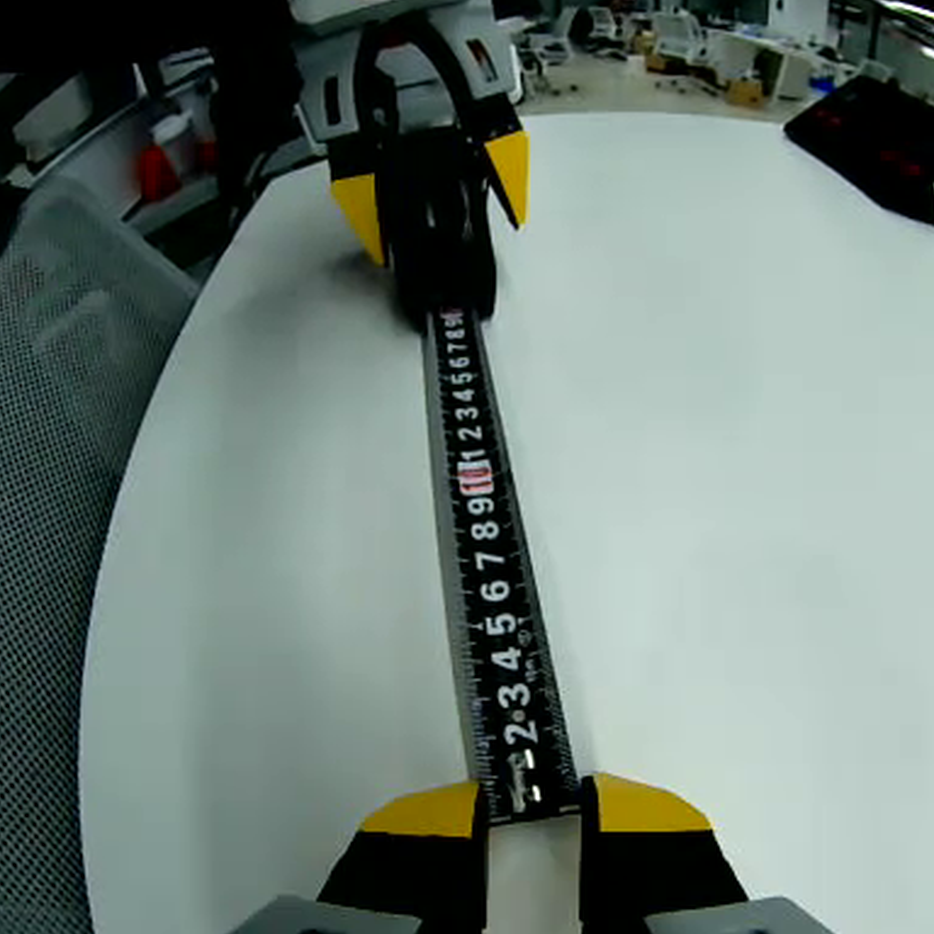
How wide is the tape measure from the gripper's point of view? ~25 millimetres.
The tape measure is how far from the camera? ~124 millimetres.
